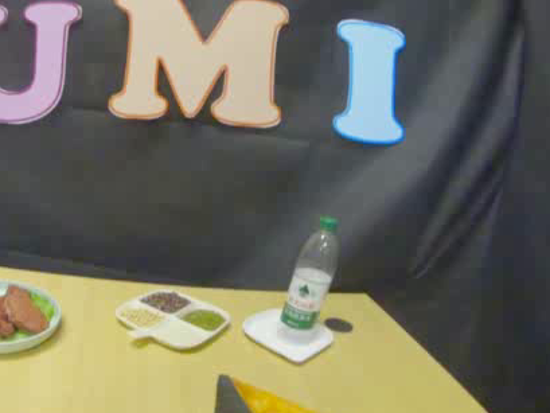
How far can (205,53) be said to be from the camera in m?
0.79

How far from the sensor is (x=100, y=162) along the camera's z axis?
0.76 m

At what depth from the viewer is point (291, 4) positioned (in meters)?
0.83

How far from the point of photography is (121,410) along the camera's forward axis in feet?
1.41

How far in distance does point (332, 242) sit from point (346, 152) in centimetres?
30.3

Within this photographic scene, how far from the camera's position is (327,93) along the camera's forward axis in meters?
0.88

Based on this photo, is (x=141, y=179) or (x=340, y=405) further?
(x=141, y=179)

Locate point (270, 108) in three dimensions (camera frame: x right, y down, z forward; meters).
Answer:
(0.000, -0.216, 0.844)

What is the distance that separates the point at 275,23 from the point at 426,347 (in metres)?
0.98

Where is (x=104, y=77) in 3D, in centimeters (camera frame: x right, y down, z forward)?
(-29.8, -27.8, 73.5)

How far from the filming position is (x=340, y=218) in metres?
0.94

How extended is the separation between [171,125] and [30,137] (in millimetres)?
267

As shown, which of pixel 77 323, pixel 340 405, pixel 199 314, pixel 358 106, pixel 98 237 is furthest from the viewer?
pixel 358 106

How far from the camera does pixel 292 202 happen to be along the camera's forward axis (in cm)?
89.7

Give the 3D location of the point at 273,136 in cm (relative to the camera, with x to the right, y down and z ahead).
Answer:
(0.2, -15.5, 86.0)

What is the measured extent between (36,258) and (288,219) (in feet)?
1.67

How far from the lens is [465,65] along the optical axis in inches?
38.72

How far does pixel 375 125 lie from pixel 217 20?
1.337 ft

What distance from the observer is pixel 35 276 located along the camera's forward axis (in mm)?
717

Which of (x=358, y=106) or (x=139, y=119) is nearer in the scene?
(x=139, y=119)

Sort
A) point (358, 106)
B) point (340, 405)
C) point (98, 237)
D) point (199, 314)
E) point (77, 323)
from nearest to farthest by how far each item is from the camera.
point (340, 405) < point (77, 323) < point (199, 314) < point (98, 237) < point (358, 106)

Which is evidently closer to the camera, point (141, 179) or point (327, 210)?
point (141, 179)

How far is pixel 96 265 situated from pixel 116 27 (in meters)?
0.53
